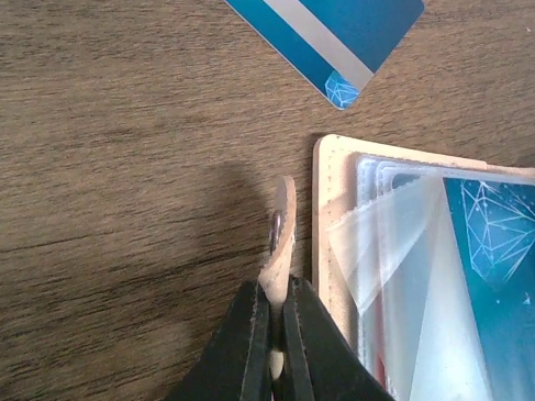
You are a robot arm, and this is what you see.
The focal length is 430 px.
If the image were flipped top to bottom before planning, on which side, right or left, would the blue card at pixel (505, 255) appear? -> right
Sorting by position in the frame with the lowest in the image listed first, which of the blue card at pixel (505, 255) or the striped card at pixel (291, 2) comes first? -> the blue card
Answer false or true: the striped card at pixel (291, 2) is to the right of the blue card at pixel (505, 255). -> false
